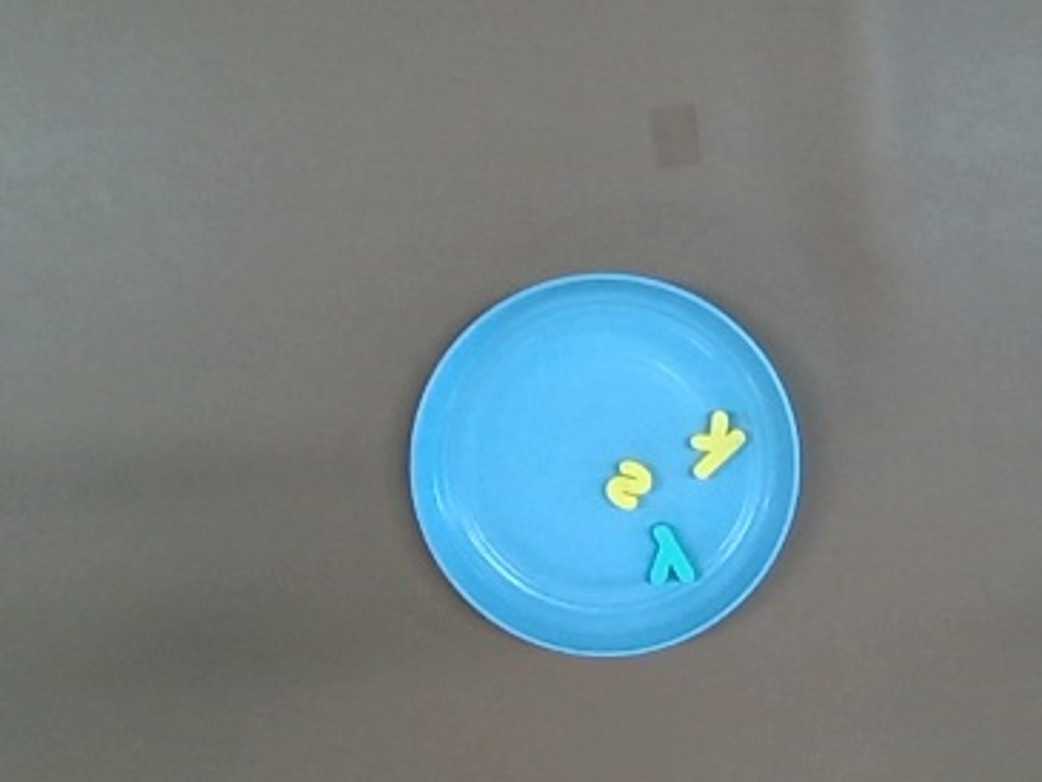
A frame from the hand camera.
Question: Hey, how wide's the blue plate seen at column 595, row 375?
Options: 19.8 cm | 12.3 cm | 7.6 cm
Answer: 19.8 cm

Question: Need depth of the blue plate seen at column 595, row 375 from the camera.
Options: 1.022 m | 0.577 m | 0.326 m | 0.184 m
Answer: 0.577 m

